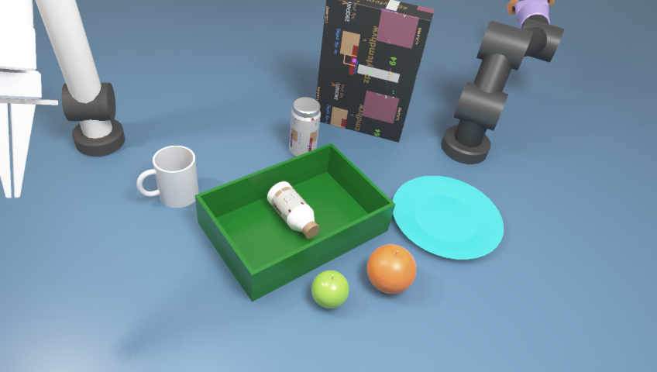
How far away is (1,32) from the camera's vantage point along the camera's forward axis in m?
0.550

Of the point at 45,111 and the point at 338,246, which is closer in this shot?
the point at 338,246

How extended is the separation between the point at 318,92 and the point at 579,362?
737 millimetres

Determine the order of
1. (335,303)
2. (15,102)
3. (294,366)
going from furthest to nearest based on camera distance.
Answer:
(335,303) > (294,366) > (15,102)

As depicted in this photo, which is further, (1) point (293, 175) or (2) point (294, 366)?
(1) point (293, 175)

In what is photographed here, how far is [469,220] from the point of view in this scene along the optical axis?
99.9 cm

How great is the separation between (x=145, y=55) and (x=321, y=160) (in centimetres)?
62.8

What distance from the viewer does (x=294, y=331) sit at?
0.787 meters

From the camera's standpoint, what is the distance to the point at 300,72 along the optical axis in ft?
4.385

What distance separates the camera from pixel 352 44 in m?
1.031

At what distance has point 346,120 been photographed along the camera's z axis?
3.812 ft

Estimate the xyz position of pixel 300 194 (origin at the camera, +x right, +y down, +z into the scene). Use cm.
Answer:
(-5.6, 1.8, 100.1)

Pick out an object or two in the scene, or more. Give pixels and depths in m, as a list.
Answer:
- jar (304, 125): 1.019 m
- mug (173, 183): 0.900 m
- bottle (293, 209): 0.903 m
- box (370, 63): 1.048 m

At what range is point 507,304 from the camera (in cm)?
86.8

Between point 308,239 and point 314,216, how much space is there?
5.8 centimetres

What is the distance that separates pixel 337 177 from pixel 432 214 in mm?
209

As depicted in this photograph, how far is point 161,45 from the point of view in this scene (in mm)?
1360

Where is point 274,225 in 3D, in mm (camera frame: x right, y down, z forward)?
(-102, 75, 935)
